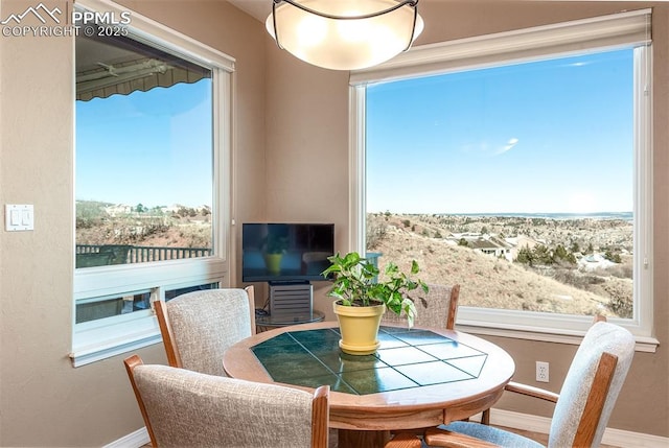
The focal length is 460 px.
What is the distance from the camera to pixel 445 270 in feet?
10.1

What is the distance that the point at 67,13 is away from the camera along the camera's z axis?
2.08m

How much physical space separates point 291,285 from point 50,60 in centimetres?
182

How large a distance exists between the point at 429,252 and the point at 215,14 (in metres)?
2.14

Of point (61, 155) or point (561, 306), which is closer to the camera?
point (61, 155)

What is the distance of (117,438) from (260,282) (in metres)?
1.30

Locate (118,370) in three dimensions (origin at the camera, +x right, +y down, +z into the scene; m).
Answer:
(-1.12, 0.76, 2.37)

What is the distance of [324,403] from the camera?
831 mm

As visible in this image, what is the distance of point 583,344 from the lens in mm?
1456

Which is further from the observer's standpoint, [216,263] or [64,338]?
[216,263]

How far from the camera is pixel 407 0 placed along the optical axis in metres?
1.54

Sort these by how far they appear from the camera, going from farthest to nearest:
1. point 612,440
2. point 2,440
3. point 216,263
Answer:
point 216,263
point 612,440
point 2,440

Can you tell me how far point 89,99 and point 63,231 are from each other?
70cm

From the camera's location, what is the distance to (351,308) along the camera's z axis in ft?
5.52

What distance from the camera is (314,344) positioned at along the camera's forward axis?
73.5 inches

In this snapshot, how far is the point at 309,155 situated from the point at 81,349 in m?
1.93

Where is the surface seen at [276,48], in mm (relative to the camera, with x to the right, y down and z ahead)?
(-445, -1346, 3488)

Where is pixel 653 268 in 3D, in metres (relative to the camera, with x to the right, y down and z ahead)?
(1.70, 0.24, 2.43)

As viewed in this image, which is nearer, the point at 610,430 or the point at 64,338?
the point at 64,338

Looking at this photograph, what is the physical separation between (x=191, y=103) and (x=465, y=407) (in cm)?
251

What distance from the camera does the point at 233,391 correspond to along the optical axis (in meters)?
0.88

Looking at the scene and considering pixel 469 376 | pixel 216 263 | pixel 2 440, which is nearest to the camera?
pixel 469 376

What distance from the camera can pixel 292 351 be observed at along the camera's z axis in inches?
69.1
